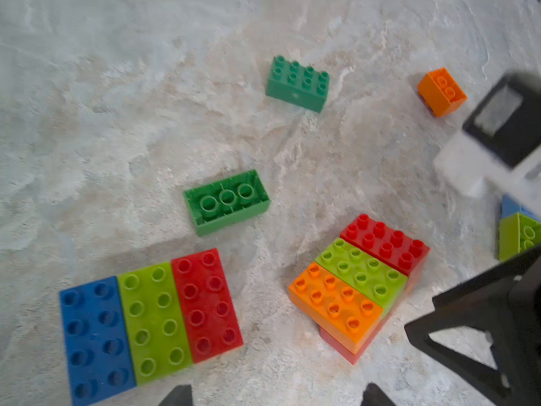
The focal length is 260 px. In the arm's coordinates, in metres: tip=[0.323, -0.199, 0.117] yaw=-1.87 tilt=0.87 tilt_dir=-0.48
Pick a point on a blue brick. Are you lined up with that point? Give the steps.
Blue brick: pixel (100, 365)
Going straight down, the gripper lands at: (247, 374)
Offset right in the picture ≈ -0.084 m
Offset up in the picture ≈ 0.008 m
Picture right, in the arm's axes = (cos(yaw), sin(yaw)) = (cos(-1.87), sin(-1.87)) = (-0.295, -0.956)
Picture up, in the arm's axes = (-sin(yaw), cos(yaw)) = (0.956, -0.295)
Move = offset right * picture right + offset up * picture up = -0.084 * (-0.295, -0.956) + 0.008 * (0.956, -0.295) = (0.032, 0.078) m
New position = tip + move = (0.323, -0.199) + (0.032, 0.078) = (0.355, -0.121) m
Distance to move = sqrt(0.032^2 + 0.078^2) = 0.084 m
Lined up (within 0.02 m)? 0.084 >= 0.02, so no
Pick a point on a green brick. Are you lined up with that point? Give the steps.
Green brick: pixel (299, 86)
Going straight down, the gripper lands at: (247, 374)
Offset right in the picture ≈ 0.041 m
Offset up in the picture ≈ 0.248 m
Picture right, in the arm's axes = (cos(yaw), sin(yaw)) = (cos(-1.87), sin(-1.87)) = (-0.295, -0.956)
Picture up, in the arm's axes = (-sin(yaw), cos(yaw)) = (0.956, -0.295)
Move = offset right * picture right + offset up * picture up = 0.041 * (-0.295, -0.956) + 0.248 * (0.956, -0.295) = (0.225, -0.112) m
New position = tip + move = (0.323, -0.199) + (0.225, -0.112) = (0.548, -0.311) m
Distance to move = sqrt(0.225^2 + (-0.112)^2) = 0.251 m
Lined up (within 0.02 m)? 0.251 >= 0.02, so no
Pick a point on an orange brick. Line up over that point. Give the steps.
Orange brick: pixel (343, 311)
Going straight down, the gripper lands at: (247, 374)
Offset right in the picture ≈ 0.060 m
Offset up in the picture ≈ 0.037 m
Picture right, in the arm's axes = (cos(yaw), sin(yaw)) = (cos(-1.87), sin(-1.87)) = (-0.295, -0.956)
Picture up, in the arm's axes = (-sin(yaw), cos(yaw)) = (0.956, -0.295)
Move = offset right * picture right + offset up * picture up = 0.060 * (-0.295, -0.956) + 0.037 * (0.956, -0.295) = (0.018, -0.068) m
New position = tip + move = (0.323, -0.199) + (0.018, -0.068) = (0.341, -0.267) m
Distance to move = sqrt(0.018^2 + (-0.068)^2) = 0.070 m
Lined up before the move (within 0.02 m)? 0.070 >= 0.02, so no
